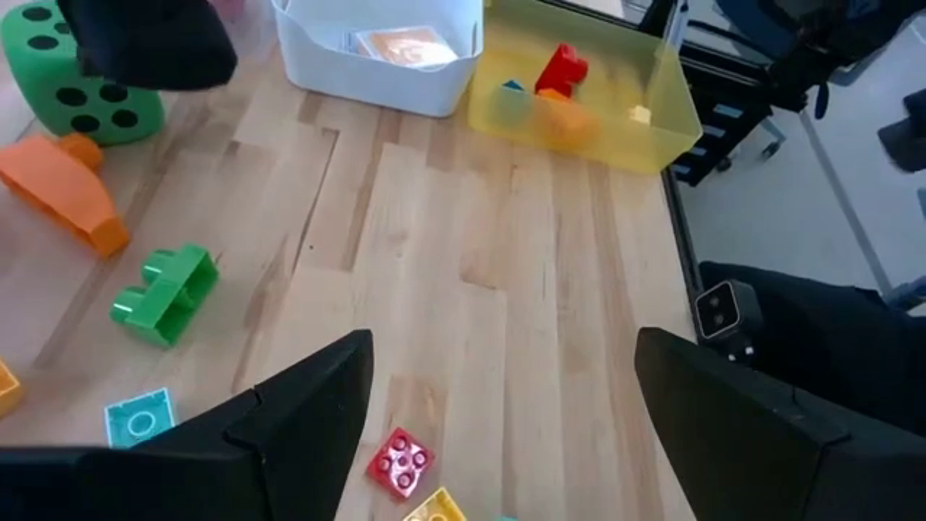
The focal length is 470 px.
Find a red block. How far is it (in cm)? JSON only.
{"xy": [397, 468], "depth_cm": 29.4}
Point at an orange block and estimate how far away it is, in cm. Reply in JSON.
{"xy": [47, 167], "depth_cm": 32.4}
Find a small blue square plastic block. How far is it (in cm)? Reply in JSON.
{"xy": [139, 417], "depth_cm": 26.9}
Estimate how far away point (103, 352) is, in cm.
30.1
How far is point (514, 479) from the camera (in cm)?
32.5
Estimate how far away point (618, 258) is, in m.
0.46
